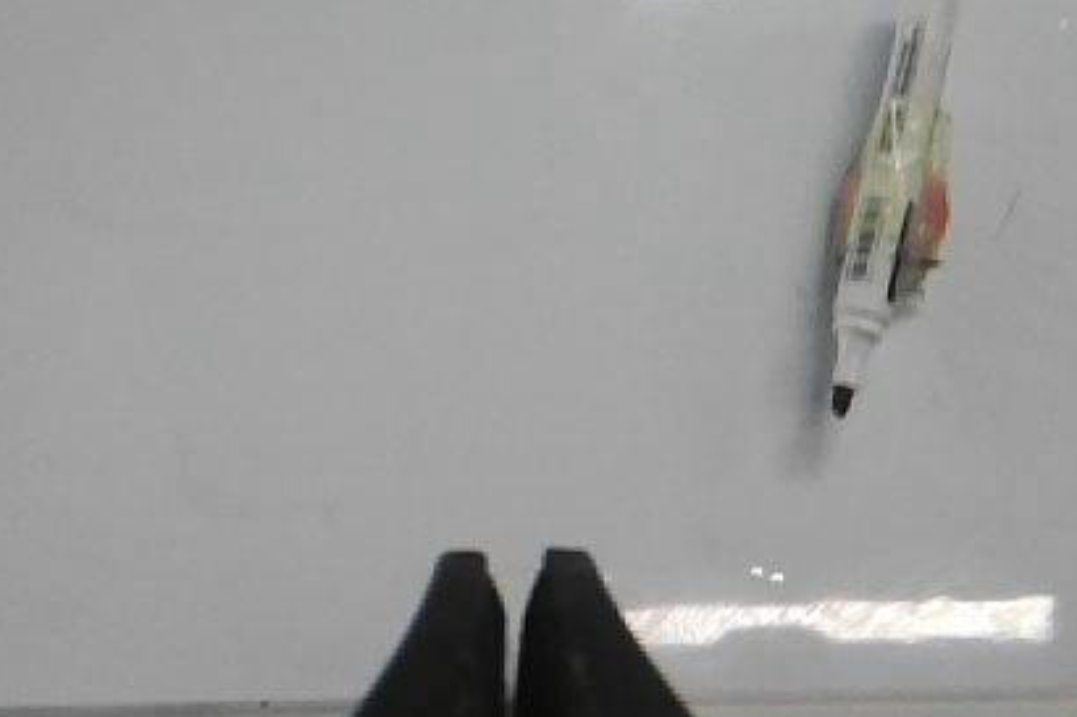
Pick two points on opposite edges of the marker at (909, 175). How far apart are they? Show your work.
Actual span ~ 2.7 cm
Endpoints: (851, 169), (947, 180)
Apparent span = sqrt((947 - 851)**2 + (180 - 169)**2) = 97 px
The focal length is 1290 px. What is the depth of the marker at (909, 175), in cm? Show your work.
Depth = focal length * actual span / apparent span = 1290 * 2.7 / 97 = 35.9 cm
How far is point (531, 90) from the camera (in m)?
0.38
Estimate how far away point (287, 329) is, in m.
0.35
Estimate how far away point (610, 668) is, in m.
0.09
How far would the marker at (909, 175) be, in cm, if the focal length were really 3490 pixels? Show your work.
Depth = focal length * actual span / apparent span = 3490 * 2.7 / 97 = 97.1 cm
